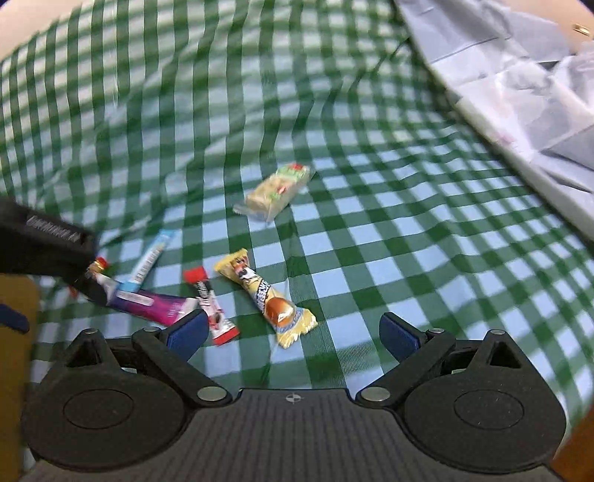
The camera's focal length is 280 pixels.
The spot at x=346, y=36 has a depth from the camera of 43.6 centimetres.
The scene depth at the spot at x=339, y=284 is 27.2 centimetres.
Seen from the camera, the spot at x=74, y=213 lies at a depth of 37.4 centimetres.
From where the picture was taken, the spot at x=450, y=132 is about 48.7 centimetres away.
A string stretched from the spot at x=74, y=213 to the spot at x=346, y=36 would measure 61.8 centimetres.
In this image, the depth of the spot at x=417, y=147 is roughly 46.7 centimetres.
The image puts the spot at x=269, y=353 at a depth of 22.2 centimetres.
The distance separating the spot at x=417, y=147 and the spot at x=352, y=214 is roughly 24.7 centimetres.
